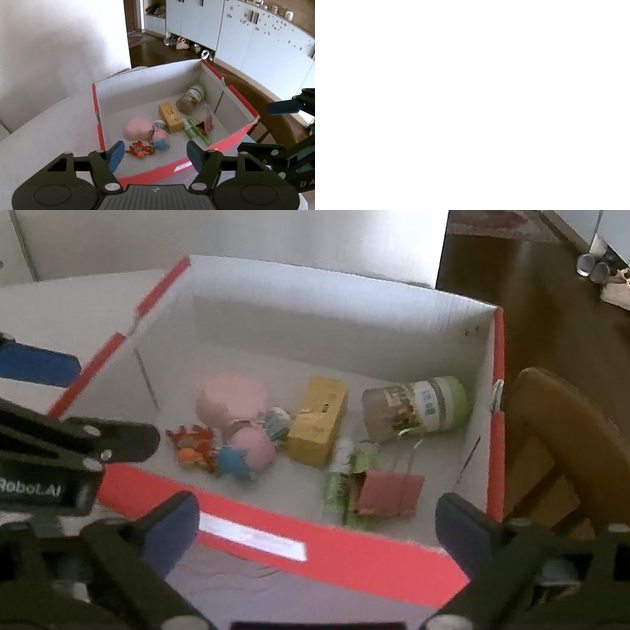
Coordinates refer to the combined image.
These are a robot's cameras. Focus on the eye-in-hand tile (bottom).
Q1. What is the Euclidean distance between the pink pig toy at (232, 406) and the wooden chair at (586, 452)?
A1. roughly 0.327 m

Q2. How long is the yellow block at (320, 421) at its longest point?
A2. roughly 0.075 m

Q3. Tell me the width of the yellow block at (320, 421) in the real world.
A3. roughly 0.036 m

Q4. Tell me the distance between the green tube at (337, 477) and the white table at (29, 297).
A4. roughly 0.513 m

